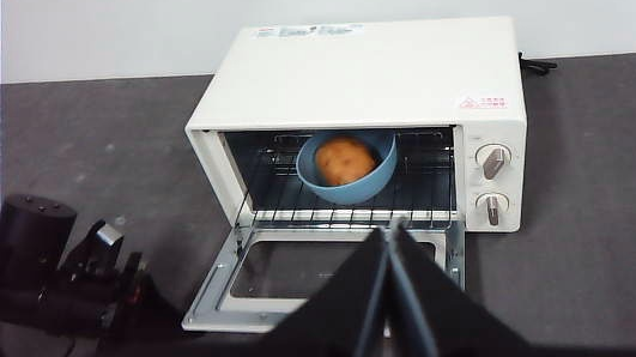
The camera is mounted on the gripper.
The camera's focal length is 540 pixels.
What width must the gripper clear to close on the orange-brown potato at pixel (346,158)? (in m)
0.063 metres
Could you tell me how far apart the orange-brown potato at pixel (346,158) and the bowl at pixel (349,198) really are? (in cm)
5.2 centimetres
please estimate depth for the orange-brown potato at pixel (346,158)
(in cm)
60.2 centimetres
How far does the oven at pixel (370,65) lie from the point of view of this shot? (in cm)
62.2 centimetres
